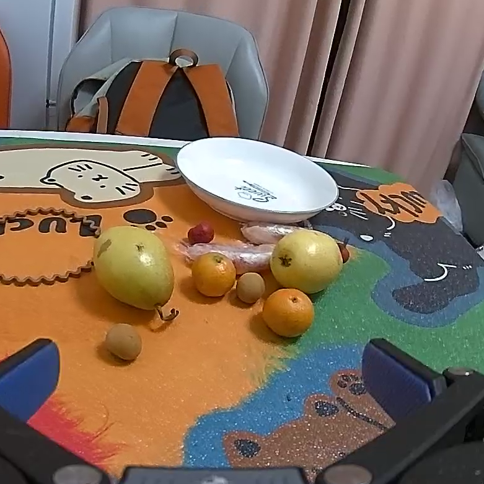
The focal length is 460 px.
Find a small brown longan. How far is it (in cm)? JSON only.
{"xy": [123, 341], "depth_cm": 32.8}
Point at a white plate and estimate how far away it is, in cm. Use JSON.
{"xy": [253, 181], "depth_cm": 62.0}
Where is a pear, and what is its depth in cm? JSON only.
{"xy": [132, 268], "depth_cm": 35.5}
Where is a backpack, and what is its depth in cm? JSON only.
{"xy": [174, 98], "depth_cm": 93.8}
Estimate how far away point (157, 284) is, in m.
0.359
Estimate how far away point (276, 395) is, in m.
0.332
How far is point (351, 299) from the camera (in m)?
0.448
